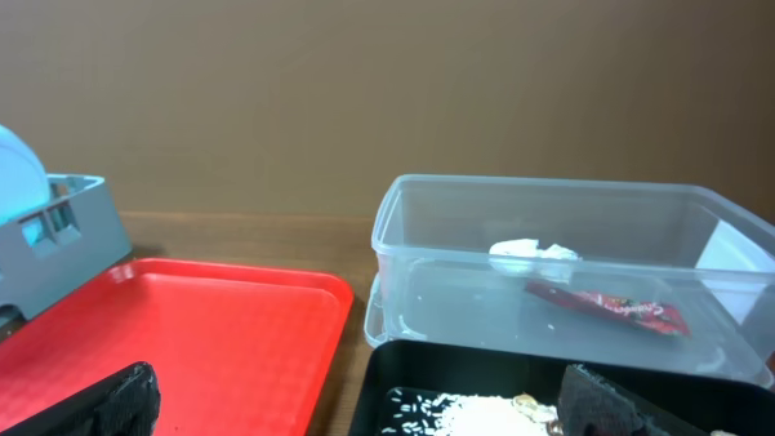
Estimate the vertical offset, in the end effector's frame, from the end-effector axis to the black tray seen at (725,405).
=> Down by 149 mm
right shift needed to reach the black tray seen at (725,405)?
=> Yep
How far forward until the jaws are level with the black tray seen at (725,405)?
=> 133 mm
